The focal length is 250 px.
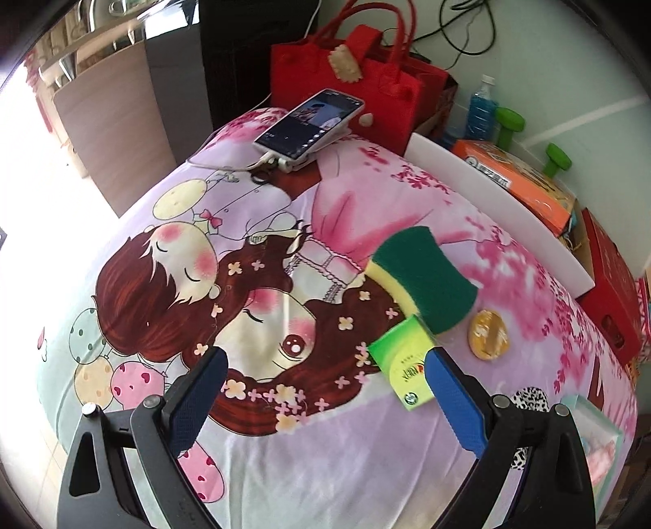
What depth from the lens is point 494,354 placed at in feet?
0.636

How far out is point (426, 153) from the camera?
321 millimetres

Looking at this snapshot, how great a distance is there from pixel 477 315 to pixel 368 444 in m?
0.157

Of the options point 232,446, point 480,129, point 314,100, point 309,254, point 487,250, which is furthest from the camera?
point 480,129

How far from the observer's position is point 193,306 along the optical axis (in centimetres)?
20.0

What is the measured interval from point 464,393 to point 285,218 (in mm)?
221

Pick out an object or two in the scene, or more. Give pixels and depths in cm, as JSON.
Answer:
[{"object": "red bag", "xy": [346, 77], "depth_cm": 30.6}, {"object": "phone", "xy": [309, 122], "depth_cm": 28.5}, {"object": "cartoon-print bed cover", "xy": [285, 468], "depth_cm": 15.1}, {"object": "green packet", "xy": [403, 362], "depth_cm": 17.2}]

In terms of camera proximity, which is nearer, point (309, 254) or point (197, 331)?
point (197, 331)

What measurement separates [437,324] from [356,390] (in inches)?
3.33

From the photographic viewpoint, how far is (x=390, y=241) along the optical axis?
21.6cm

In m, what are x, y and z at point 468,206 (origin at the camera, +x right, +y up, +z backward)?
(0.204, 0.104, -0.300)

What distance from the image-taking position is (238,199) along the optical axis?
245mm

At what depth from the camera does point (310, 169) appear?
0.954 ft

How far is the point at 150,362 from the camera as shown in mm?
171

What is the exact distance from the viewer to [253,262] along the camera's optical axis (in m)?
0.220

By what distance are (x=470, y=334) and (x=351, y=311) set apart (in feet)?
0.390

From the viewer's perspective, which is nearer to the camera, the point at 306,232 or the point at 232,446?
the point at 232,446

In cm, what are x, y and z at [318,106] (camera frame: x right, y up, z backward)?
(-0.9, 24.7, -29.5)
